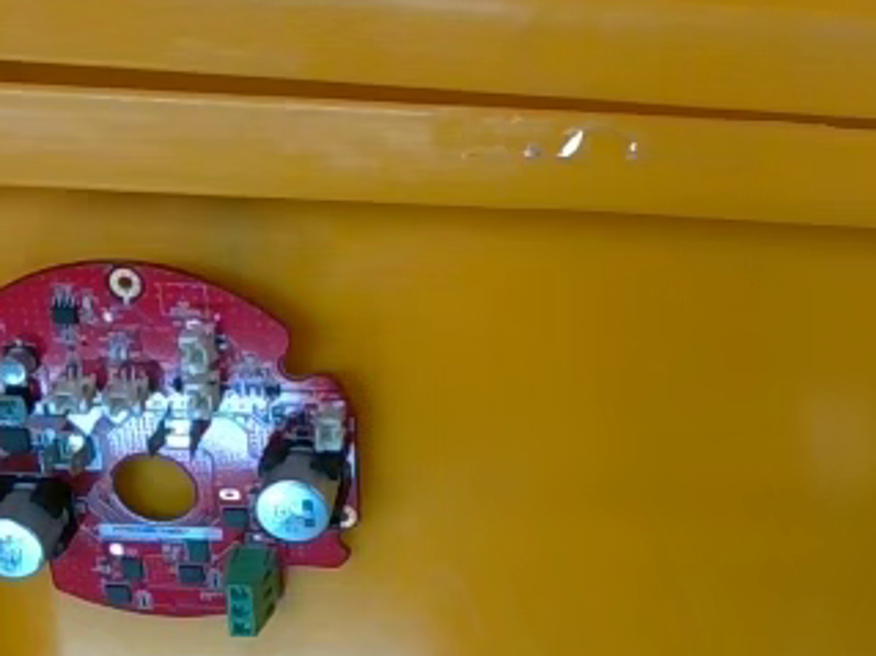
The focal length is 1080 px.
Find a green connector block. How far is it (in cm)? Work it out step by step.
Location: (251, 586)
Endpoints: (252, 544), (252, 635)
Size in pixels = 635 − 544 = 91 px
Physical size ≈ 2.0 cm
Distance from the camera = focal length × physical size / size in pixels = 1080 × 2.0 / 91 = 23.7 cm
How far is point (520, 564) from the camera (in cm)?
26.1
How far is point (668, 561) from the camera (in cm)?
26.2
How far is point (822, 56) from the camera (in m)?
0.159
